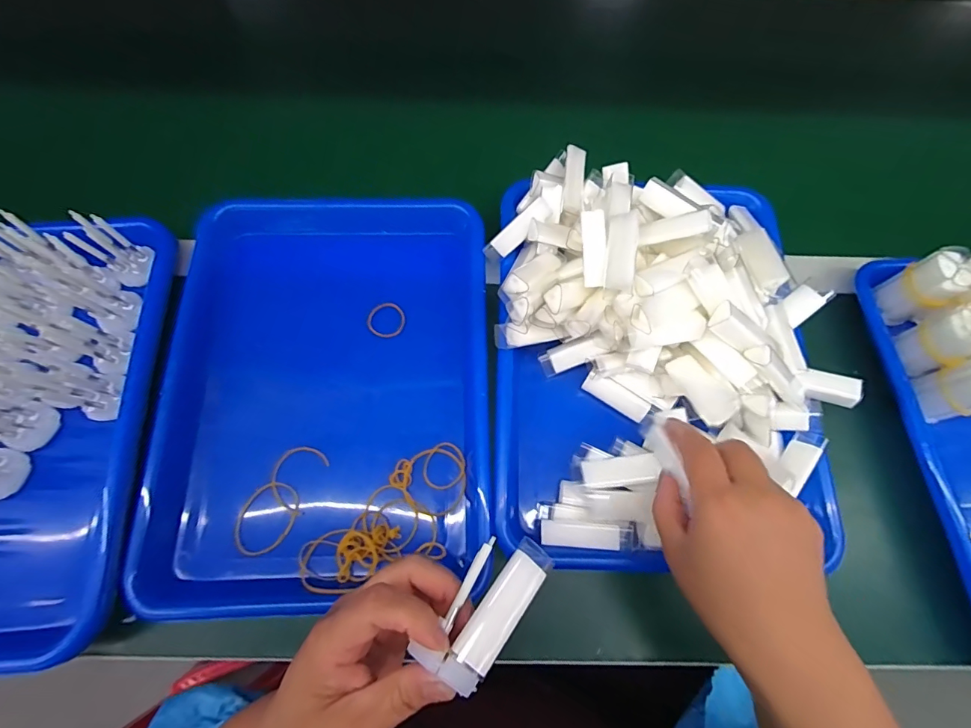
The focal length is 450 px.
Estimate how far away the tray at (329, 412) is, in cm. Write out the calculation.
Opposite edges: (305, 201), (305, 614)
Real size ≈ 34.4 cm
Apparent size = 614 − 201 = 413 px
Distance = focal length × real size / apparent size = 450 × 34.4 / 413 = 37.5 cm
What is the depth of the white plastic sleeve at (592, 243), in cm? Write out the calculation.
Opposite edges: (592, 210), (596, 287)
Real size ≈ 5.8 cm
Apparent size = √((596 − 592)² + (287 − 210)²) = 77 px
Distance = focal length × real size / apparent size = 450 × 5.8 / 77 = 33.9 cm
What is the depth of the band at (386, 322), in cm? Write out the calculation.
Opposite edges: (366, 320), (406, 320)
Real size ≈ 3.6 cm
Apparent size = 406 − 366 = 40 px
Distance = focal length × real size / apparent size = 450 × 3.6 / 40 = 40.5 cm
